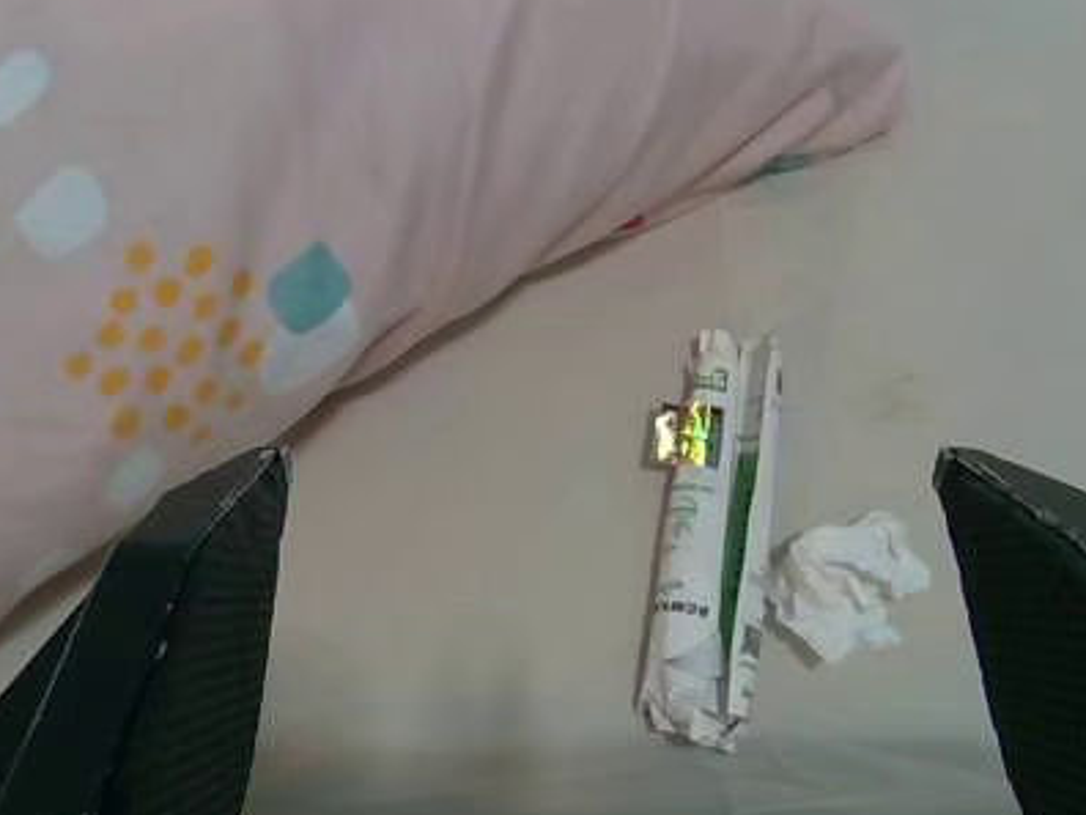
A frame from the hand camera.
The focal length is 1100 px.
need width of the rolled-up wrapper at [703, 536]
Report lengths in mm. That'd be about 35 millimeters.
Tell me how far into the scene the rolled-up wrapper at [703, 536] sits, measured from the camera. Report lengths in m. That's 0.342 meters.
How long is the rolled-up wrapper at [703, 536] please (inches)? Probably 5.4 inches.
